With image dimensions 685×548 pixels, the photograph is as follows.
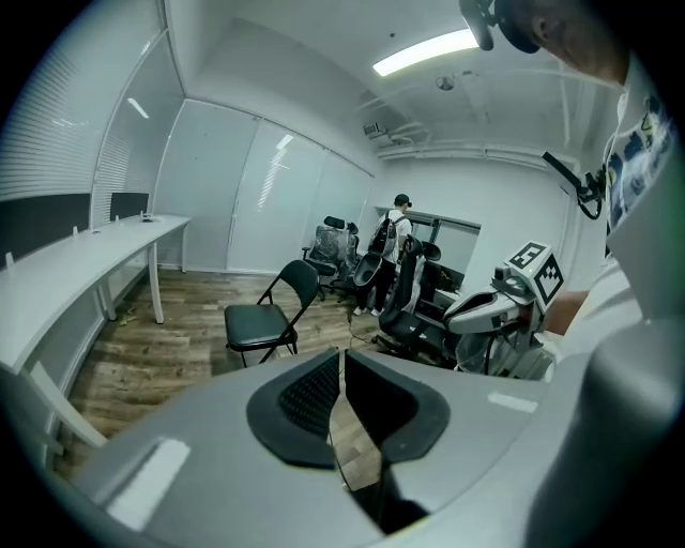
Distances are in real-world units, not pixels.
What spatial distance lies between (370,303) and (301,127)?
2874 mm

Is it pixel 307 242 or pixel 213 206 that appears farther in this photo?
pixel 307 242

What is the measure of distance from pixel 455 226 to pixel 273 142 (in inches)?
118.54

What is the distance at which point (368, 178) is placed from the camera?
9.776ft

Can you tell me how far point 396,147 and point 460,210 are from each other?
5.358 feet

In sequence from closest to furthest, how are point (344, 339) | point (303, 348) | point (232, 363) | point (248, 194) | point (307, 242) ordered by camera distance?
point (232, 363), point (303, 348), point (344, 339), point (248, 194), point (307, 242)

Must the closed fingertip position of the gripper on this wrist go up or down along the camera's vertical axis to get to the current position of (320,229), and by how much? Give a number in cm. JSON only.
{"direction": "up", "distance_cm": 71.2}

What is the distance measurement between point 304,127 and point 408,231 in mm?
2217

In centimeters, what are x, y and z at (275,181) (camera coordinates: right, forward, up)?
(-95.0, 211.3, 132.4)

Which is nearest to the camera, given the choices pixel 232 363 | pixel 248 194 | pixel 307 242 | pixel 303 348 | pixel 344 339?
pixel 232 363

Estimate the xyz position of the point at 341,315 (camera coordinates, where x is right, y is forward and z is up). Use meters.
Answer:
(0.026, 2.039, -0.578)

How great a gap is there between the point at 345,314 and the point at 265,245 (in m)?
1.597

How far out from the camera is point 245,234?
84.87 inches

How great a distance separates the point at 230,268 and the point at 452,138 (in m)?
3.917

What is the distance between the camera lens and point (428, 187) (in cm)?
237.8

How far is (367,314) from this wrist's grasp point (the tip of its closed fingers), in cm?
225.2

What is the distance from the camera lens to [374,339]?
65.57 inches

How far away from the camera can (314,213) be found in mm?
2648

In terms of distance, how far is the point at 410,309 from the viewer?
5.298ft

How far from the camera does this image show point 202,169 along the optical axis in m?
1.492

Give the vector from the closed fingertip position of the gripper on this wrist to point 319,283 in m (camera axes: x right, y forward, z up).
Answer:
(-0.118, 0.749, -0.014)

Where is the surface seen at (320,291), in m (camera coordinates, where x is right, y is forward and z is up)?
(-0.286, 2.353, -0.311)

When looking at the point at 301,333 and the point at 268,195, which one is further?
the point at 268,195

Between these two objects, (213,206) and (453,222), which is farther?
(453,222)

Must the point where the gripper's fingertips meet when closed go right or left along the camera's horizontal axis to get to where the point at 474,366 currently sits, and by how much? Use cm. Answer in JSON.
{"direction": "right", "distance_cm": 102.1}

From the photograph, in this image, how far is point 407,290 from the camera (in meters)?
1.307

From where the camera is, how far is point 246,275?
7.533ft
